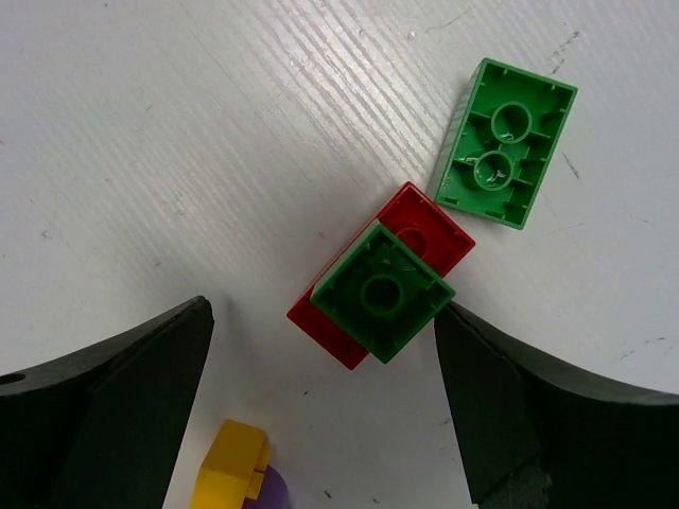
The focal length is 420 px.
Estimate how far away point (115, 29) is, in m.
0.152
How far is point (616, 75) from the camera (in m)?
0.149
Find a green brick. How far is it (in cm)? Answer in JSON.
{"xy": [378, 292], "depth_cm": 12.8}
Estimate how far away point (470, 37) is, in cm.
14.8
